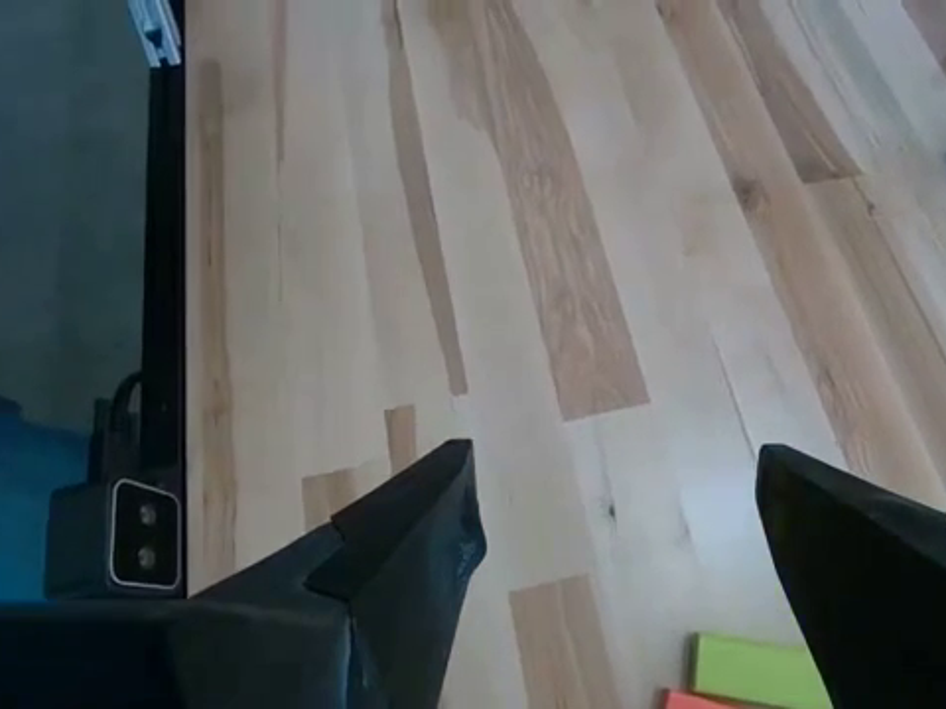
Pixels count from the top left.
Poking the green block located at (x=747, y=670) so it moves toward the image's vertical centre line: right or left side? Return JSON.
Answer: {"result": "right"}
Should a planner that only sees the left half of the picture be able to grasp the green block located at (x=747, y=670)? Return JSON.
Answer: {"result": "no"}
